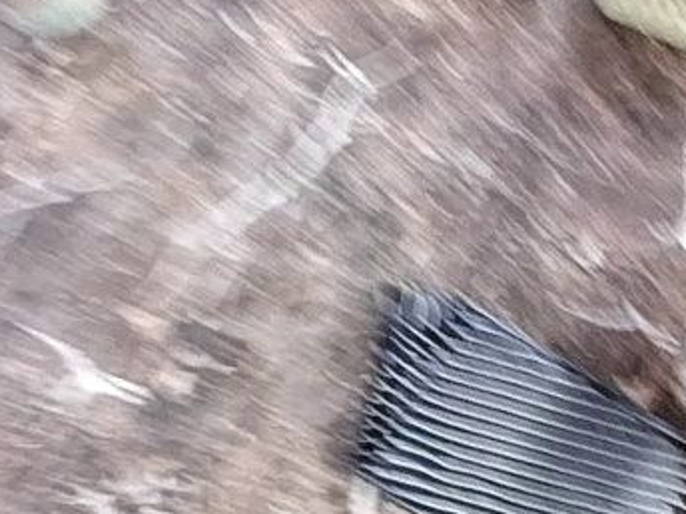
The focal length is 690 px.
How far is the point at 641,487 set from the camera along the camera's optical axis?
11.21 inches

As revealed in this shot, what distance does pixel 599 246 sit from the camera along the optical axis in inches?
14.21

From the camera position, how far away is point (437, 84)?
0.418 meters

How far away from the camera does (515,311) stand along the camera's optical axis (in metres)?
0.339

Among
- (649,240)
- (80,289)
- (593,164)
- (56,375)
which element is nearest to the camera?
(56,375)

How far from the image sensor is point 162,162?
38.2cm

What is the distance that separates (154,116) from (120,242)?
91mm

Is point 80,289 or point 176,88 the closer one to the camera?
point 80,289

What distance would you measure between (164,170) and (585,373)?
0.827 feet

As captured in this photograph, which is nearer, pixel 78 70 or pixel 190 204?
pixel 190 204

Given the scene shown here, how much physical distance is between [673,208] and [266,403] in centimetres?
25.9

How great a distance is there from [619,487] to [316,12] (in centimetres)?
35.0

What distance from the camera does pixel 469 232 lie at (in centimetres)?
36.3

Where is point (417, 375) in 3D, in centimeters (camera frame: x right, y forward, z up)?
(3.5, 31.4, -5.5)

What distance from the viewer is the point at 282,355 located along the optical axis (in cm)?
32.4

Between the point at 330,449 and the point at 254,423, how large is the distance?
3.7cm

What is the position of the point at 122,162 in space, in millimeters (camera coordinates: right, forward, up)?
(-128, 381, 55)

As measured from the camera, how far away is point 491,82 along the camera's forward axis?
1.380 feet

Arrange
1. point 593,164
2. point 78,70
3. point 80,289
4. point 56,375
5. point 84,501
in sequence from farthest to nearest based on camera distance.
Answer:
point 78,70
point 593,164
point 80,289
point 56,375
point 84,501

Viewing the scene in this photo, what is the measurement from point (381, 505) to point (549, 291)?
0.456 feet

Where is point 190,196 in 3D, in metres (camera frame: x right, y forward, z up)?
(-0.084, 0.370, 0.034)

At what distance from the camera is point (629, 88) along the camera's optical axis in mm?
424

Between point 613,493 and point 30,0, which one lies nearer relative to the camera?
point 613,493
